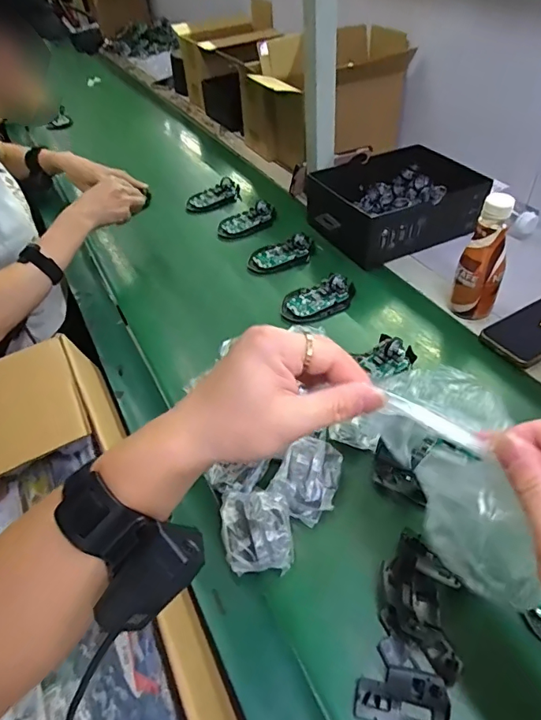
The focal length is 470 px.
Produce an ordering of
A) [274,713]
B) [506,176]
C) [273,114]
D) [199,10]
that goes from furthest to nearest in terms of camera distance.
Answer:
[199,10] → [273,114] → [506,176] → [274,713]

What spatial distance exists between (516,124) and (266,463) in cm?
72.1

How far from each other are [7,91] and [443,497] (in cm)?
85.2

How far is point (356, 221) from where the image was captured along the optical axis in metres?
0.74

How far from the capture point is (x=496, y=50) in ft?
2.50

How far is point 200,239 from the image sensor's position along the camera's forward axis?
866mm

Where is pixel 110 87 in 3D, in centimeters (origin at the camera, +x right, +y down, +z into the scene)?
(-62.9, -106.7, 185.2)

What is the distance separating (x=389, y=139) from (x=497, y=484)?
936 millimetres

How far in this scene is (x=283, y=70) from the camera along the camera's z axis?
93.0 cm

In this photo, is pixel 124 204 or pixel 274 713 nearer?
pixel 274 713

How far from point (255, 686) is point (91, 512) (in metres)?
0.22

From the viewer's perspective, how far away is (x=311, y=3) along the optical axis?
2.201 feet

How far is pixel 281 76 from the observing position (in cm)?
94.0

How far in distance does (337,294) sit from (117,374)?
1.076 feet

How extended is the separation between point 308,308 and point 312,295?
25mm

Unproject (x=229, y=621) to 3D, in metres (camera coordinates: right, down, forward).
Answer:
(-0.035, 0.227, 0.410)

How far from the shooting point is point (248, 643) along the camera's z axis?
1.314ft

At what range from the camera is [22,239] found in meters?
0.81

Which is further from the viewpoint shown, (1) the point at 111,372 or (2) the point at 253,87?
(2) the point at 253,87

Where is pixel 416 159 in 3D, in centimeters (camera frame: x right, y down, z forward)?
(26.5, -36.6, 86.3)

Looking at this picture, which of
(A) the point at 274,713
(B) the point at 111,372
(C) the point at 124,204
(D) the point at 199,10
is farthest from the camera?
(D) the point at 199,10

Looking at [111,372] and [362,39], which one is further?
[362,39]

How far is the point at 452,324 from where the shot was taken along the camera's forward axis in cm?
69.0
